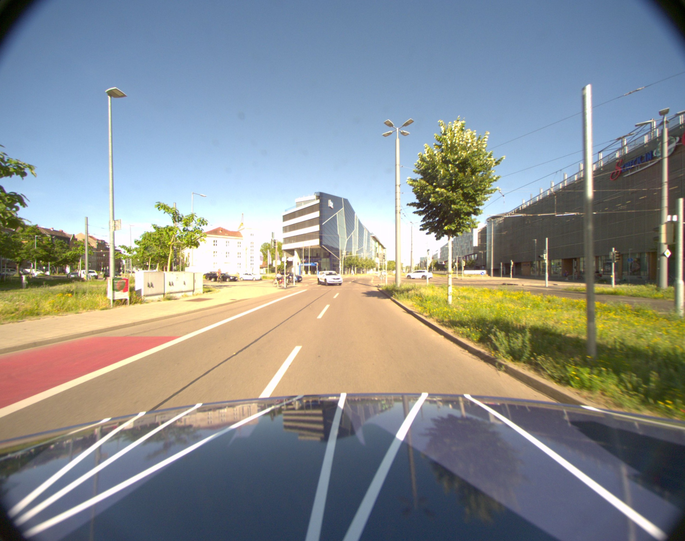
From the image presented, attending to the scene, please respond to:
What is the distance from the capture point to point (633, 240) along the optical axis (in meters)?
40.1

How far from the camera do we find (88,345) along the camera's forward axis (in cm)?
591

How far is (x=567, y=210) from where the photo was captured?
56857 mm

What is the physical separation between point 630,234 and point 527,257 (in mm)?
37621

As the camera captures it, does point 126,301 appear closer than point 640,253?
Yes

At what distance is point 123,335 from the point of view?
6.70 m

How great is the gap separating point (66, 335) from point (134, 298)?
5.51 m

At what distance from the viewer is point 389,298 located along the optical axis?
1392 cm

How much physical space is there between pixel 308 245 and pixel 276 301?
55.8 meters

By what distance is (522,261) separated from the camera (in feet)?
261

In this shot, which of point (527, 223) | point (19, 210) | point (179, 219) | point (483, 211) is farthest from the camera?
point (527, 223)

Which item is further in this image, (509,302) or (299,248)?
(299,248)

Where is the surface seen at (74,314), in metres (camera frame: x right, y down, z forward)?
(-9.50, 1.45, 8.48)

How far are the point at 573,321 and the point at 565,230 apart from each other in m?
68.7

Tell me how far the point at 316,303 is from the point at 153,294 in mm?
7655

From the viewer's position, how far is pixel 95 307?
934 centimetres

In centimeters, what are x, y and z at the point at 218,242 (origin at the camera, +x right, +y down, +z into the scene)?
(-3947, -978, 7596)

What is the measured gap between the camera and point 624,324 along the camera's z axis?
6.96 m

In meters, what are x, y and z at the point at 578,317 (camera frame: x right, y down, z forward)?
(8.12, 1.52, 8.34)

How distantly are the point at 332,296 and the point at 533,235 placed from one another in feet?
297

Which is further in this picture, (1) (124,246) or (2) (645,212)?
(2) (645,212)

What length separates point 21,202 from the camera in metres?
8.33

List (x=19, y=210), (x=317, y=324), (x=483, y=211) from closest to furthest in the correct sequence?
(x=317, y=324) → (x=483, y=211) → (x=19, y=210)
